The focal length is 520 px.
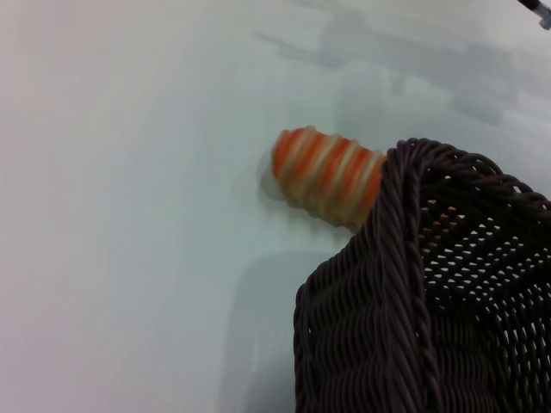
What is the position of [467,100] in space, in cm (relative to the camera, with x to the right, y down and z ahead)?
(19.1, -10.5, 51.2)

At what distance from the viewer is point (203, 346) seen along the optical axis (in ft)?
1.161

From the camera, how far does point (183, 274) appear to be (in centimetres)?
37.9

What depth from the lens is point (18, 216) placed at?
1.281 feet

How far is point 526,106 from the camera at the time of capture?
1.695ft

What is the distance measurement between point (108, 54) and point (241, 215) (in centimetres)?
21.0

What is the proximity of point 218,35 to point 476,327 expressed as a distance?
13.81 inches

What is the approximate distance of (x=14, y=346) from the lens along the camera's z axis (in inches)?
13.57

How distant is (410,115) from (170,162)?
22.6 cm

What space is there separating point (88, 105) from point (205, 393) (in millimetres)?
263

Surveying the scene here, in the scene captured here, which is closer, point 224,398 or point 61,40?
point 224,398

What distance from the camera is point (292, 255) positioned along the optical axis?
39.8 cm

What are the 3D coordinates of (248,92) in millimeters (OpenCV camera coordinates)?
(-20, -107, 480)

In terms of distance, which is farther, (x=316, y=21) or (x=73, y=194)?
(x=316, y=21)

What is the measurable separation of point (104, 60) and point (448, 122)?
32.3 centimetres

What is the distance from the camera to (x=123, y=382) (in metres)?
0.337

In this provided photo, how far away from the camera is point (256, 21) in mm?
533

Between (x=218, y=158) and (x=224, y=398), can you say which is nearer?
(x=224, y=398)

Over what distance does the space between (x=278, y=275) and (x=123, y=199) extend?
5.27 inches

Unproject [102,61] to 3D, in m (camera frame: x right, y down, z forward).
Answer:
(-0.153, -0.135, 0.482)

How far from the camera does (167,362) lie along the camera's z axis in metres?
0.346
